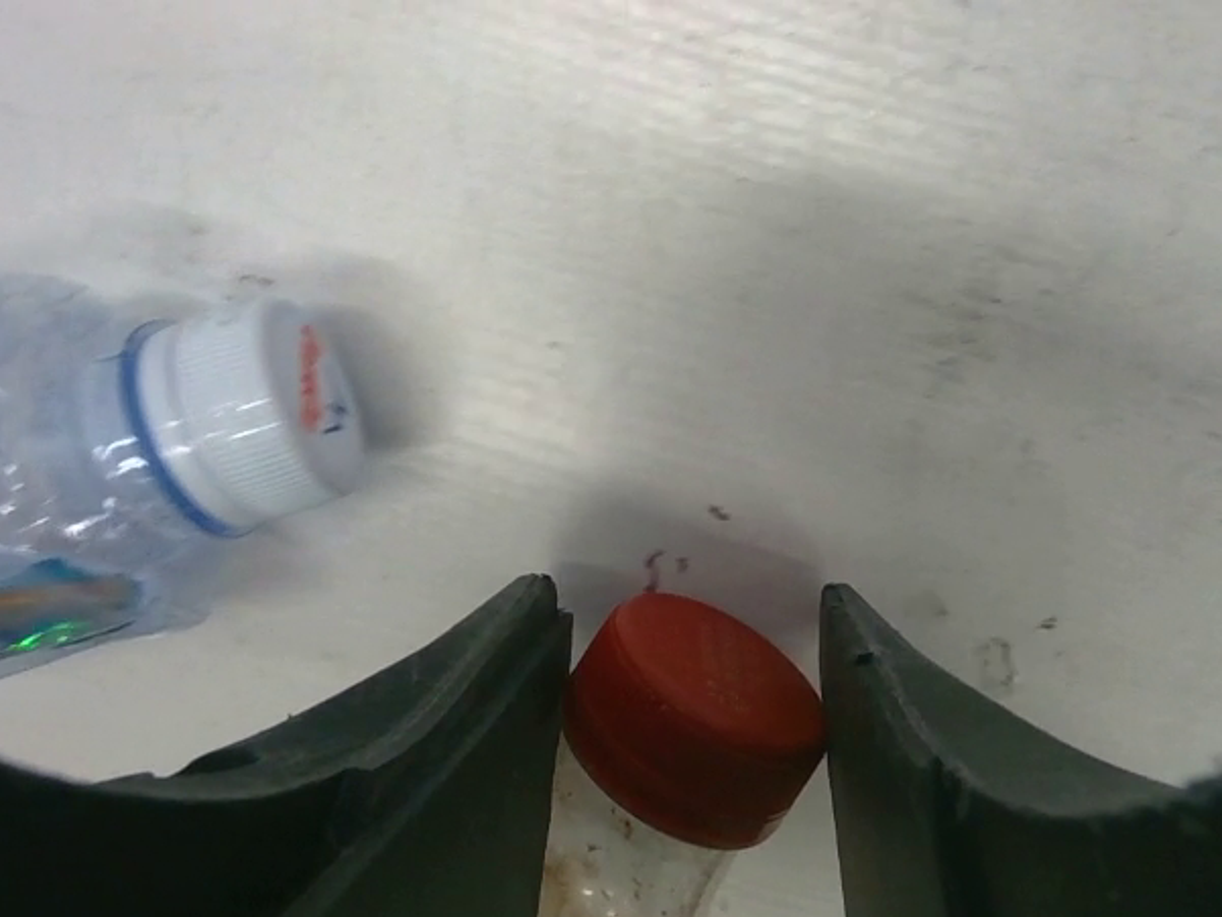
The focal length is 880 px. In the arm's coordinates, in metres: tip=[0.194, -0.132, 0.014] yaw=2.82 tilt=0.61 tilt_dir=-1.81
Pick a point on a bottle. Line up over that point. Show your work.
Bottle: at (690, 751)
Going straight down, the gripper lands at: (688, 598)
Error right in the picture ≈ 0.003 m
Error up in the picture ≈ -0.010 m
Picture right, in the arm's axes = (cos(yaw), sin(yaw)) = (cos(2.82), sin(2.82)) = (-0.949, 0.316)
Picture up, in the arm's axes = (-sin(yaw), cos(yaw)) = (-0.316, -0.949)
Move = error right × picture right + error up × picture up = 0.003 × (-0.949, 0.316) + (-0.010) × (-0.316, -0.949) = (0.000, 0.010) m
Goal = tip + move = (0.194, -0.132) + (0.000, 0.010) = (0.194, -0.122) m
Length of the move = √(0.000² + 0.010²) = 0.010 m
Lined up before the move (within 0.02 m)? 0.010 < 0.02, so yes
